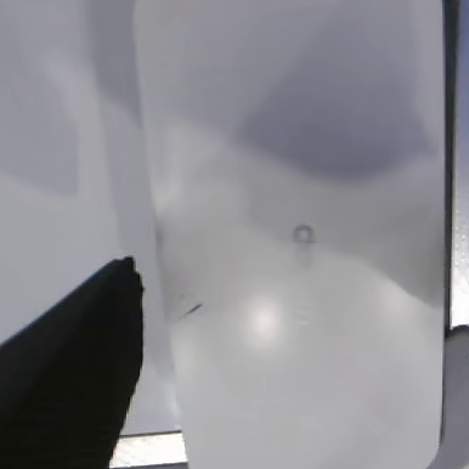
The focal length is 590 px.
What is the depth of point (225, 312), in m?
0.131
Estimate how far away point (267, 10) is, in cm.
11.9
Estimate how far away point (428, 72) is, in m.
0.124
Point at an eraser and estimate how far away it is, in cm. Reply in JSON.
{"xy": [293, 179], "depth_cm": 12.6}
